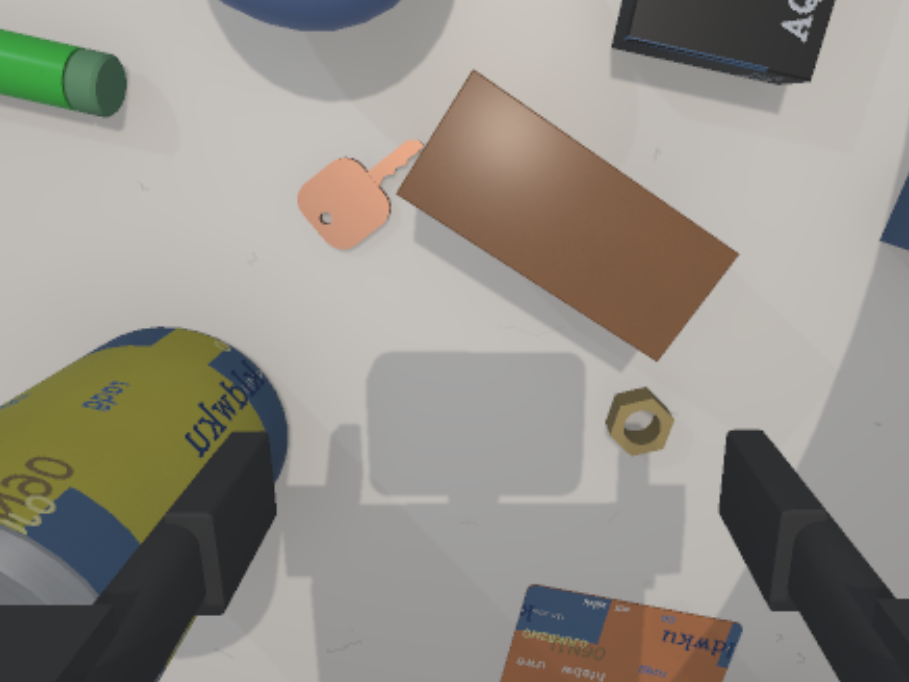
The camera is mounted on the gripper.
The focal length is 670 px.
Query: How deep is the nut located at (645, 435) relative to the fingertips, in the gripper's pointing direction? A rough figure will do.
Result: 0.10 m
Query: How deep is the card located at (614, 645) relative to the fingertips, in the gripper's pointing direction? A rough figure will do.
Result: 0.10 m
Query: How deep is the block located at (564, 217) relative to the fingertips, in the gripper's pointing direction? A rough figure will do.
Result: 0.05 m
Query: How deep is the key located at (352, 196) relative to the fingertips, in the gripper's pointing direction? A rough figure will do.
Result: 0.10 m
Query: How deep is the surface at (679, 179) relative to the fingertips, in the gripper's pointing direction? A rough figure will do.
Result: 0.11 m
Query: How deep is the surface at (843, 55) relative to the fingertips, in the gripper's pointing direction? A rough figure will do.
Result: 0.11 m
